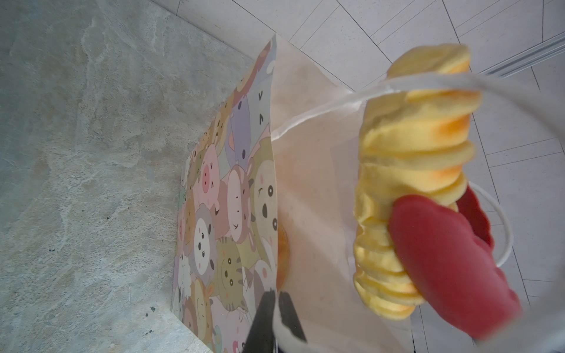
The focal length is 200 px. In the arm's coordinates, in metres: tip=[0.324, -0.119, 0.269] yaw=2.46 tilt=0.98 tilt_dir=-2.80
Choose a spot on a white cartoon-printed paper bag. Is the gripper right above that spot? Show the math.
White cartoon-printed paper bag: pixel (232, 199)
Where the gripper would land: (243, 292)
Offset right in the picture ≈ 0.001 m
Offset up in the picture ≈ 0.057 m
Picture right, in the arm's axes = (cos(yaw), sin(yaw)) = (cos(2.46), sin(2.46)) = (-0.777, 0.630)
Picture up, in the arm's axes = (-sin(yaw), cos(yaw)) = (-0.630, -0.777)
Move = offset right · picture right + offset up · picture up = 0.001 · (-0.777, 0.630) + 0.057 · (-0.630, -0.777) = (-0.037, -0.044) m
Goal = tip + move = (0.324, -0.119) + (-0.037, -0.044) = (0.287, -0.163) m
Length of the move = √((-0.037)² + (-0.044)²) = 0.057 m
Lined up (within 0.02 m)? 0.057 ≥ 0.02, so no
